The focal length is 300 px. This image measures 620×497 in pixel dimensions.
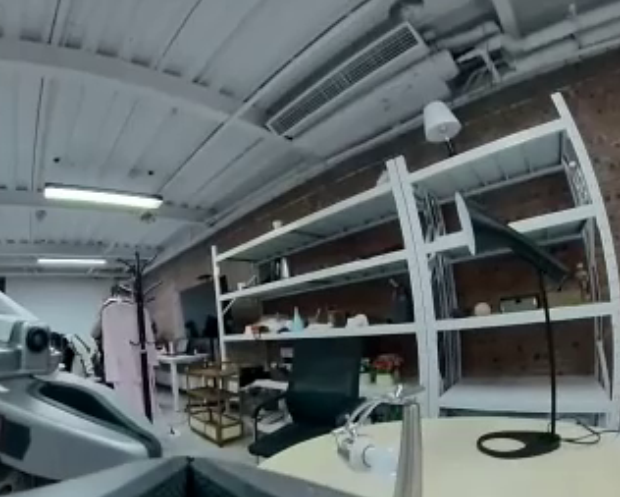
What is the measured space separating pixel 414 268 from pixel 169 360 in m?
3.13

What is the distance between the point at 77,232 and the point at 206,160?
8.369 ft

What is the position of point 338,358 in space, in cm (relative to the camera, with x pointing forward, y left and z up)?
(168.4, -18.6, -61.2)

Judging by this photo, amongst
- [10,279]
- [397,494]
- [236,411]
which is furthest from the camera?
[10,279]

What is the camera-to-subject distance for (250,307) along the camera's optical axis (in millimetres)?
3149

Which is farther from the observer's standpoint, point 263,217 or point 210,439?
point 263,217

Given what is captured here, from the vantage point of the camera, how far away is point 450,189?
1.99m

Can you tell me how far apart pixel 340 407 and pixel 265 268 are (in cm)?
187.7

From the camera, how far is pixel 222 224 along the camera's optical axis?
376.5 centimetres

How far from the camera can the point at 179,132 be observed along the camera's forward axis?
239.1cm

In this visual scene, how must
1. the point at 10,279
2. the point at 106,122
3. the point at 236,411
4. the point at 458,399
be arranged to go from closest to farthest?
the point at 458,399 < the point at 106,122 < the point at 236,411 < the point at 10,279

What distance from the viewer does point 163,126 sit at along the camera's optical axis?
224.8cm

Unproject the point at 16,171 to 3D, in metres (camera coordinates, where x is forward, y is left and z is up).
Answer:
(1.941, 2.641, 0.933)

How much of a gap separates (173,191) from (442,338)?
3068 millimetres

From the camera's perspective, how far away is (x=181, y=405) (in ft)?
10.34

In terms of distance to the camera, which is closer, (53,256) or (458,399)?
(458,399)

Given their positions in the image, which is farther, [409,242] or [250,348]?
[250,348]

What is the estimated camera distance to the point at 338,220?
2325 millimetres

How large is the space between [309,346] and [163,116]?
2038 mm

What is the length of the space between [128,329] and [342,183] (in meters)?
2.16

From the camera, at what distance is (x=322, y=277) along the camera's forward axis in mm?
2081

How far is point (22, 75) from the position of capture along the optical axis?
1.23 meters

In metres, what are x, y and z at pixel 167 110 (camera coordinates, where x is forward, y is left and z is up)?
(2.103, 1.008, 1.121)
